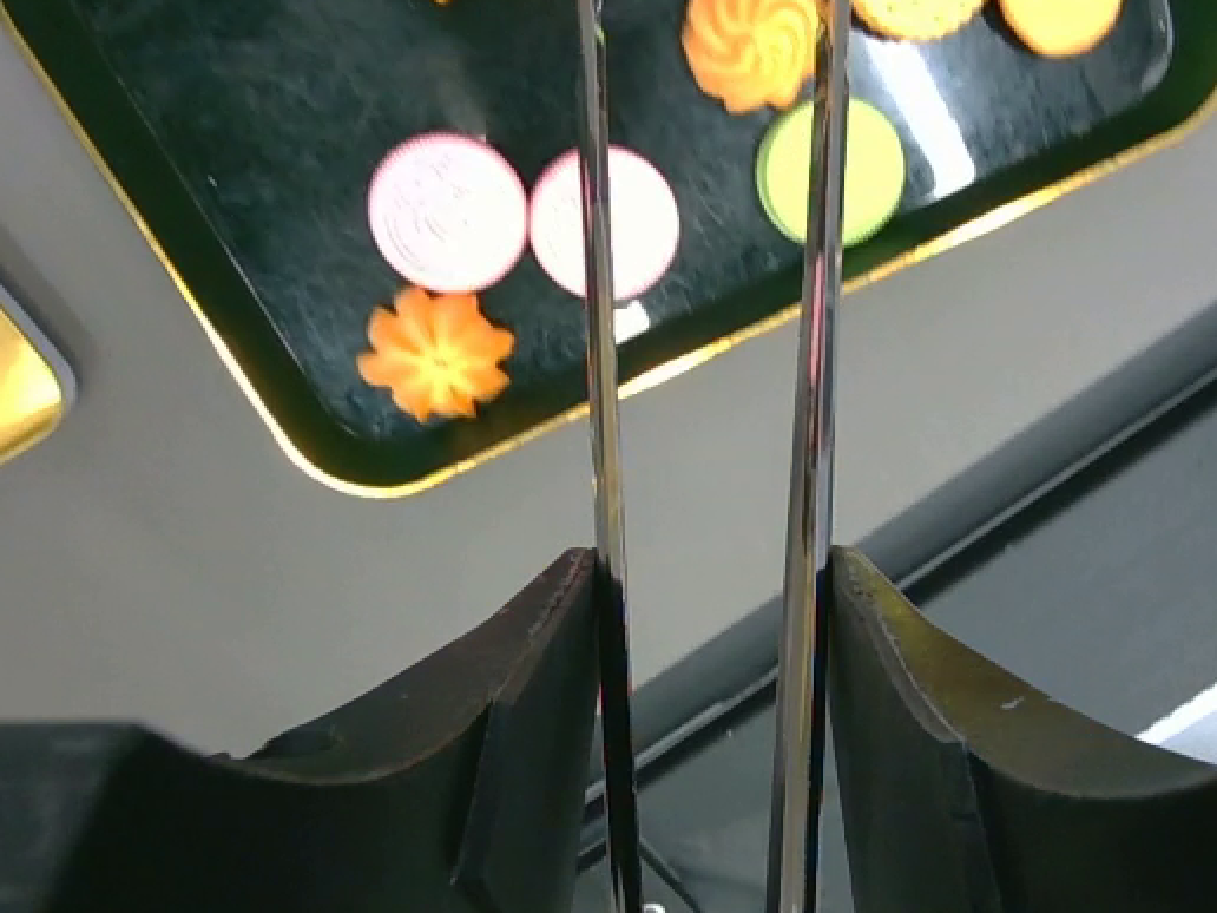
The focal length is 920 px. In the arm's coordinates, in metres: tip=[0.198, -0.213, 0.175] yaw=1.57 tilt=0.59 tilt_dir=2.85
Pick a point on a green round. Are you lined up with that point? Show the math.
Green round: pixel (864, 168)
Where the gripper would land: (627, 373)
Offset right in the image ≈ 0.075 m
Offset up in the image ≈ 0.060 m
Image right, in the arm's axes = (cos(yaw), sin(yaw)) = (cos(1.57), sin(1.57)) = (0.001, 1.000)
Image up, in the arm's axes = (-sin(yaw), cos(yaw)) = (-1.000, 0.001)
Move = offset right × image right + offset up × image up = 0.075 × (0.001, 1.000) + 0.060 × (-1.000, 0.001) = (-0.060, 0.075) m
Target = tip + move = (0.198, -0.213) + (-0.060, 0.075) = (0.138, -0.138) m
Length of the move = √((-0.060)² + 0.075²) = 0.096 m
Lined up (within 0.02 m)? 0.096 ≥ 0.02, so no
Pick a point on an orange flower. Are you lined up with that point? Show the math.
Orange flower: pixel (432, 352)
Where the gripper would land: (627, 373)
Offset right in the image ≈ -0.059 m
Offset up in the image ≈ 0.009 m
Image right, in the arm's axes = (cos(yaw), sin(yaw)) = (cos(1.57), sin(1.57)) = (0.001, 1.000)
Image up, in the arm's axes = (-sin(yaw), cos(yaw)) = (-1.000, 0.001)
Move = offset right × image right + offset up × image up = -0.059 × (0.001, 1.000) + 0.009 × (-1.000, 0.001) = (-0.009, -0.059) m
Target = tip + move = (0.198, -0.213) + (-0.009, -0.059) = (0.189, -0.272) m
Length of the move = √((-0.009)² + (-0.059)²) = 0.060 m
Lined up (within 0.02 m)? 0.060 ≥ 0.02, so no
